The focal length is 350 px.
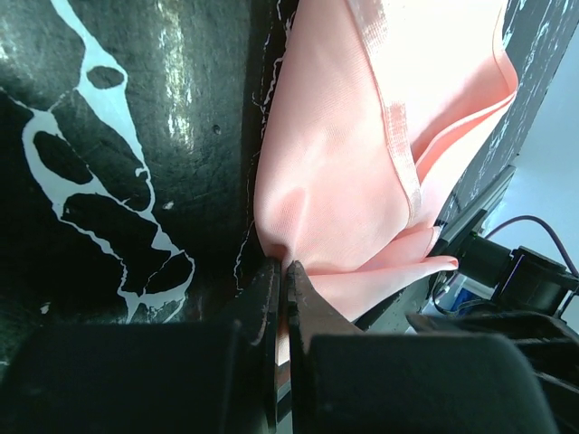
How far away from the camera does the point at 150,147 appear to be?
0.089 m

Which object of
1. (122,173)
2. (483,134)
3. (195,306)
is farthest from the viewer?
(483,134)

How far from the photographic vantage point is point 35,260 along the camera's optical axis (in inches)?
3.13

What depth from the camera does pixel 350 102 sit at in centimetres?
13.7

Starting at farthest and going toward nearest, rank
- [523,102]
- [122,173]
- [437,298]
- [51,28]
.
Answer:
[437,298] > [523,102] > [122,173] > [51,28]

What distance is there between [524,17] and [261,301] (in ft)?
1.156

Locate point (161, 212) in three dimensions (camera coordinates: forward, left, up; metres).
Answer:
(0.101, 0.037, 0.002)

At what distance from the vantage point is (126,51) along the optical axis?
0.248ft

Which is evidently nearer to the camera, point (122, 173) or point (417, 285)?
point (122, 173)

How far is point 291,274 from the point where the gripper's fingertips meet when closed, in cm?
1.7

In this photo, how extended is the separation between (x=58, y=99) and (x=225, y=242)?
0.231 feet

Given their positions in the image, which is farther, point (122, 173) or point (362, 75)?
point (362, 75)

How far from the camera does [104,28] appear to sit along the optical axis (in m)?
0.071

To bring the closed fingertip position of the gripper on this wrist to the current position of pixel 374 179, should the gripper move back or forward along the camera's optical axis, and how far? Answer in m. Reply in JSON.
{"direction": "forward", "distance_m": 0.024}

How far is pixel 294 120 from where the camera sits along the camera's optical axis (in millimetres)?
121

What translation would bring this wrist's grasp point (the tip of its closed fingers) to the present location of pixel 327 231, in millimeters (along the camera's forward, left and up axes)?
(13, -18, 14)

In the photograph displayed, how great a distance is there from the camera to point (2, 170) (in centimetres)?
6.8

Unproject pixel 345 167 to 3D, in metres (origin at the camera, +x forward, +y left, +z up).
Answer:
(0.153, -0.023, 0.023)

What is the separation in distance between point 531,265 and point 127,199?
19.84 inches

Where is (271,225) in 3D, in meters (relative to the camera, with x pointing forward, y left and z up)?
(0.134, 0.007, -0.002)

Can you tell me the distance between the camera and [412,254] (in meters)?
0.244

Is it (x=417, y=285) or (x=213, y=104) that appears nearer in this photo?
(x=213, y=104)

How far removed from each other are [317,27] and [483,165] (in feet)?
1.336

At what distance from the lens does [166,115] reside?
0.089 metres

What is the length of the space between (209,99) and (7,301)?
69mm

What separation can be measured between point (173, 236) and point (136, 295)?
0.068 feet

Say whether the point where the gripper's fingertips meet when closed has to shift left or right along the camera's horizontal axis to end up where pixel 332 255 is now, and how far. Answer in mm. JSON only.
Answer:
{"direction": "right", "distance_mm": 22}
